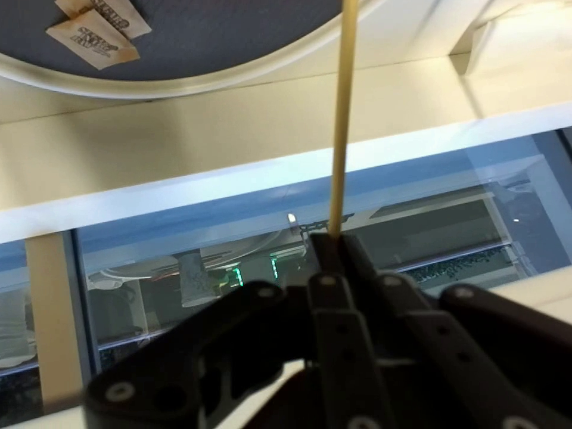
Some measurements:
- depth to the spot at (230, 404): 109 millimetres.
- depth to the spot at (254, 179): 547 millimetres.
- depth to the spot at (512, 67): 608 millimetres.
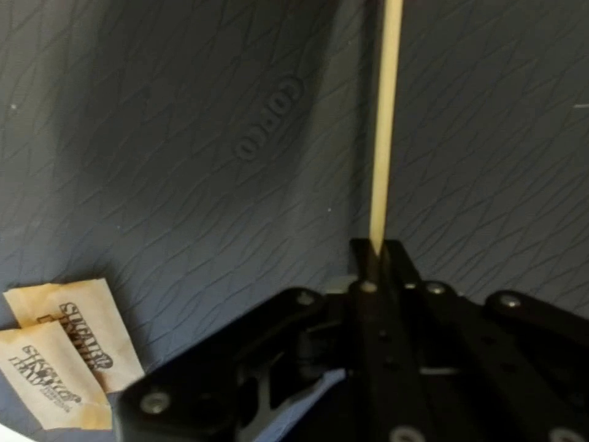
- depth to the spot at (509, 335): 101 millimetres.
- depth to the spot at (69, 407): 220 millimetres.
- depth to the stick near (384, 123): 154 millimetres.
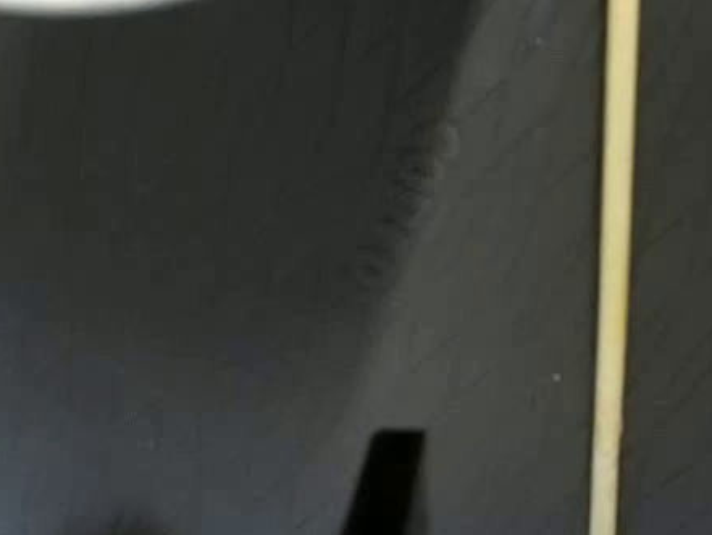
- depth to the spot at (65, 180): 239 millimetres.
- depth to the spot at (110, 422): 256 millimetres.
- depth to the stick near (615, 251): 213 millimetres.
